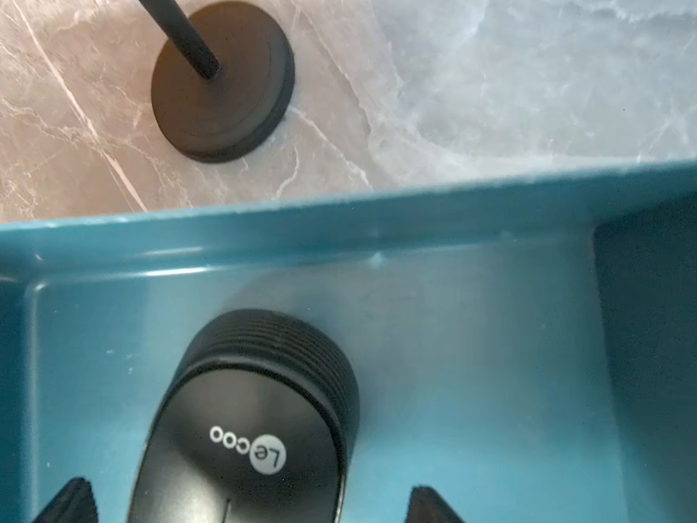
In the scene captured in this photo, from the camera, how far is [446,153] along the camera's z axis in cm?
28.7

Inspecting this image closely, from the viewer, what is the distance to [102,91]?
0.338 m

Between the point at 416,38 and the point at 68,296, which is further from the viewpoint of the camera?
the point at 416,38

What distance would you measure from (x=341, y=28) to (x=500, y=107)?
4.84 inches

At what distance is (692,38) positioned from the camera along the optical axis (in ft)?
0.915

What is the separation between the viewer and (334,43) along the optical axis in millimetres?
311

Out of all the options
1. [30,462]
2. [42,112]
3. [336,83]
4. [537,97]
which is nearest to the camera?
[30,462]

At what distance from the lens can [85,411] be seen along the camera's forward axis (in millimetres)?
131

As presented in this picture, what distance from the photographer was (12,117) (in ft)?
1.148

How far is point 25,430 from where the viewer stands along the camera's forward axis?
126 millimetres

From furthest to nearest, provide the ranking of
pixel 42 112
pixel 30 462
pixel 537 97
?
pixel 42 112, pixel 537 97, pixel 30 462

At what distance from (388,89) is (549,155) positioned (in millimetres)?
106

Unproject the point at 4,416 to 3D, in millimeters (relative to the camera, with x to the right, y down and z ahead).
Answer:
(-112, 47, 116)

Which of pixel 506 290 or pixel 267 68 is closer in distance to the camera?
pixel 506 290

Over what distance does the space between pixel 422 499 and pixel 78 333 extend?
12.1 centimetres

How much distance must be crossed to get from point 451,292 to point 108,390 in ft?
0.401

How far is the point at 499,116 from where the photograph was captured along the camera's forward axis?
0.940ft

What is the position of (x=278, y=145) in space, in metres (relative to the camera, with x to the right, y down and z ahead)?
(-0.053, -0.079, 0.305)

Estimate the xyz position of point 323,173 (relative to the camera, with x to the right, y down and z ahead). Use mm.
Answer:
(-20, -58, 297)

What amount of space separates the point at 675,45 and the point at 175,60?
12.47 inches

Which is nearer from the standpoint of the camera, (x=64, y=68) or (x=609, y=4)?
(x=609, y=4)

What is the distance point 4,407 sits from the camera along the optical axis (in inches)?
4.56

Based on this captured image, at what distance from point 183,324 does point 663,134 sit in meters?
0.277
